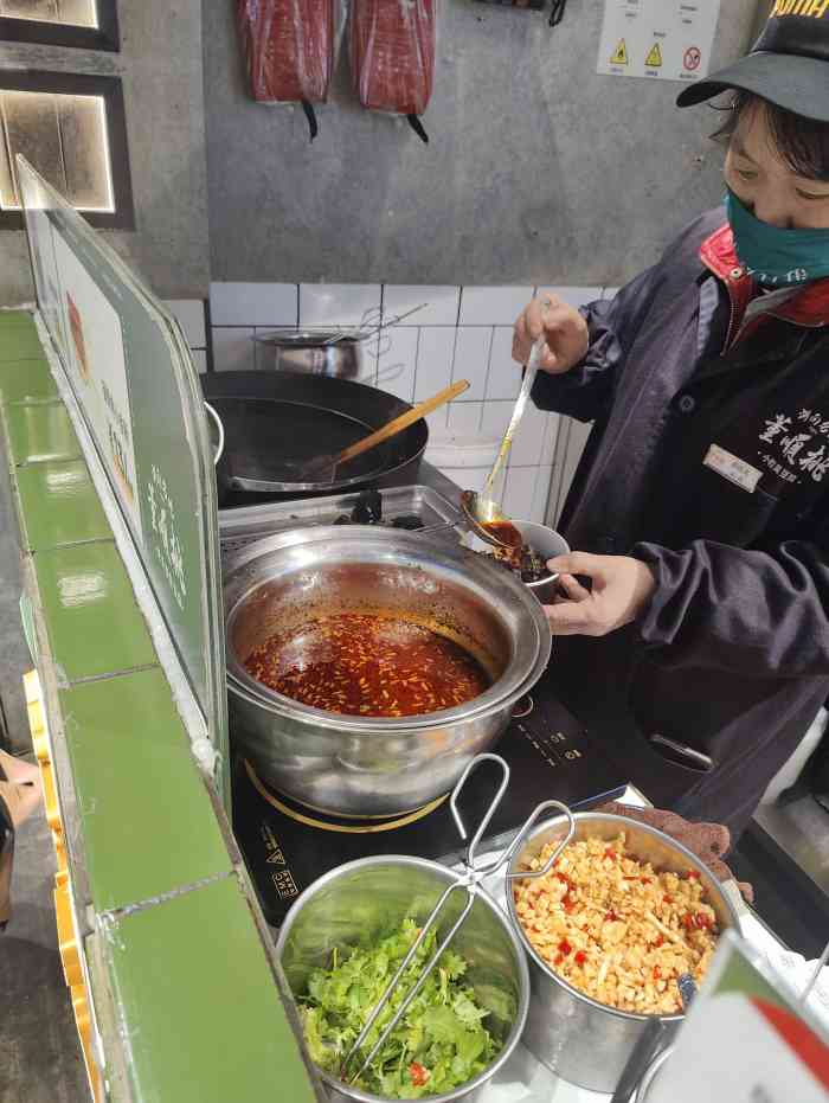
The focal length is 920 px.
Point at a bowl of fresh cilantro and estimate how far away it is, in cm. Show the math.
Location: (367, 959)
Edge pixels: (308, 887), (493, 1075)
Size in pixels = √((493 - 308)² + (1075 - 887)²) = 264 px
True size ≈ 18.6 cm
Distance = focal length · true size / size in pixels = 920 · 18.6 / 264 = 64.8 cm
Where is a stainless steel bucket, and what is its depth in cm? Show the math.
Location: (571, 1011)
Edge pixels: (566, 1079), (635, 821)
Size in pixels = √((635 - 566)² + (1079 - 821)²) = 267 px
True size ≈ 18.2 cm
Distance = focal length · true size / size in pixels = 920 · 18.2 / 267 = 62.7 cm
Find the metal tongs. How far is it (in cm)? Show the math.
Location: (466, 886)
Edge pixels: (345, 1081), (508, 768)
Size in pixels = √((508 - 345)² + (1081 - 768)²) = 353 px
True size ≈ 24.8 cm
Distance = focal length · true size / size in pixels = 920 · 24.8 / 353 = 64.6 cm
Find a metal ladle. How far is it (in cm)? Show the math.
Location: (484, 501)
Edge pixels: (477, 534), (548, 302)
Size in pixels = √((548 - 477)² + (534 - 302)²) = 243 px
True size ≈ 30.6 cm
Distance = focal length · true size / size in pixels = 920 · 30.6 / 243 = 115.9 cm
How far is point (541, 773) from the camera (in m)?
0.830
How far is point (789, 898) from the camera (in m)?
1.524
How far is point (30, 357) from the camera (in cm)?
120.7
